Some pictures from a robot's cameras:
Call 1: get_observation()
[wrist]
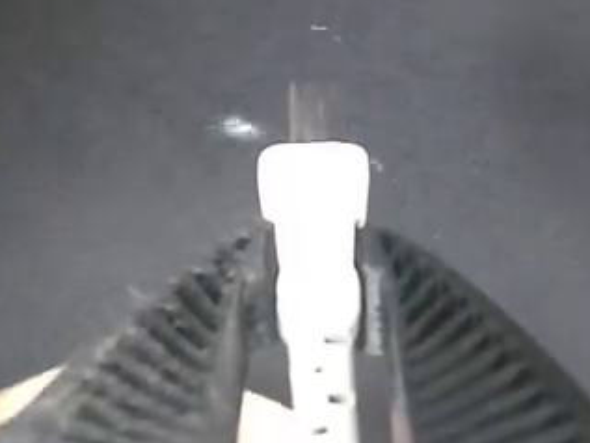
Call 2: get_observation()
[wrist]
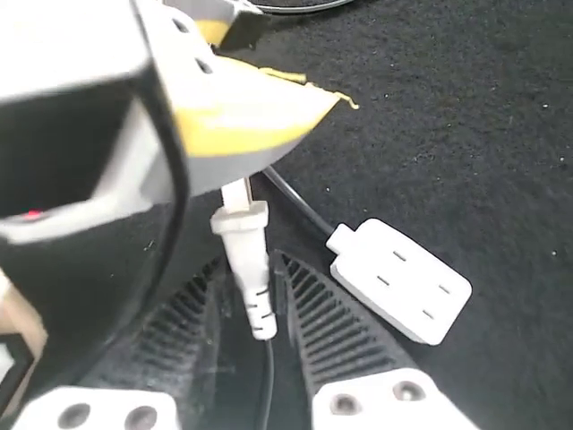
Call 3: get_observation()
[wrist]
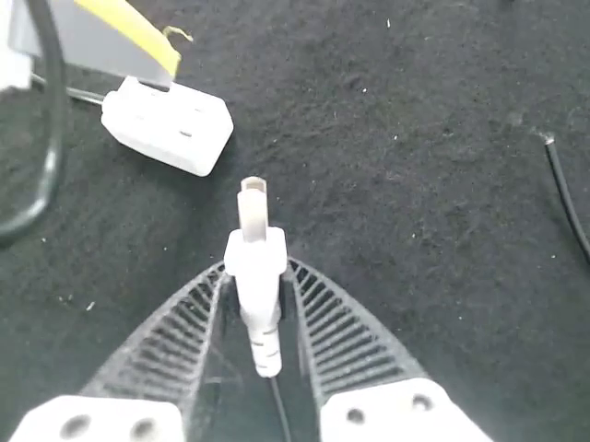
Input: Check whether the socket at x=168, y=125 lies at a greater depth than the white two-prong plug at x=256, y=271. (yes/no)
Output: yes
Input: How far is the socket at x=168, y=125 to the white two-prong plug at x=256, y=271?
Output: approx. 0.087 m
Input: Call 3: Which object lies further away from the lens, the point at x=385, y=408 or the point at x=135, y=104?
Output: the point at x=135, y=104
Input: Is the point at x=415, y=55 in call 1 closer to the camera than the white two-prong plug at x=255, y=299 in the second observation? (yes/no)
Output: no
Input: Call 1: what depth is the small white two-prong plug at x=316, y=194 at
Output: approx. 0.118 m
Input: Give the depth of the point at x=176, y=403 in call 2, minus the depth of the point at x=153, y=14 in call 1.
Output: -0.105 m
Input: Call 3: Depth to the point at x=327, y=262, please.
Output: approx. 0.174 m
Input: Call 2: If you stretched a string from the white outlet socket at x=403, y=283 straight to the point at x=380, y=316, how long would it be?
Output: approx. 0.020 m
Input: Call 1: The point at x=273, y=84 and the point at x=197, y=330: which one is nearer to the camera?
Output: the point at x=197, y=330
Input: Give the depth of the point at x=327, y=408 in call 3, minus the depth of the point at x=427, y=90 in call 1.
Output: -0.105 m
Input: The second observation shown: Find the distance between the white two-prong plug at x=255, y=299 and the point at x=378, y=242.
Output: approx. 0.064 m
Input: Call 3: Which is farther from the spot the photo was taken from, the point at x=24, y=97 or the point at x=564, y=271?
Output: the point at x=24, y=97
